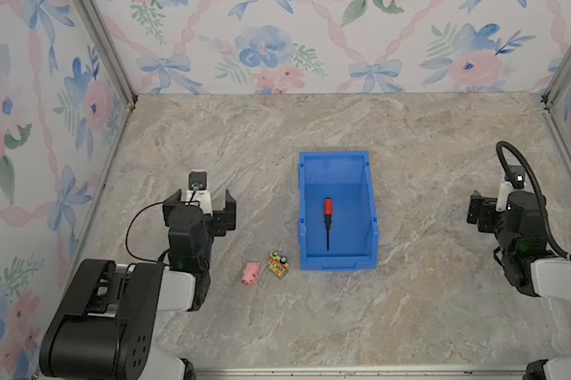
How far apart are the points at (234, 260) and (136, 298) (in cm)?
45.7
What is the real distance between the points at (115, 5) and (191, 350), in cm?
77.6
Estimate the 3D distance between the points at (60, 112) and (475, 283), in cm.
94.3
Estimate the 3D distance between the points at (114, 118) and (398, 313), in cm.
88.2
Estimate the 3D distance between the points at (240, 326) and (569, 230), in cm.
73.4
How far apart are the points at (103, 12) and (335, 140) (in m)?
0.641
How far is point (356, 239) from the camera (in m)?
0.959
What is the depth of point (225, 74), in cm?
120.7
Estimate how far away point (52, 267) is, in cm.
93.1
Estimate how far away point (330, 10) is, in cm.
106.2
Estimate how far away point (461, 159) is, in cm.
109.2
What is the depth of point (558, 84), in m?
1.192
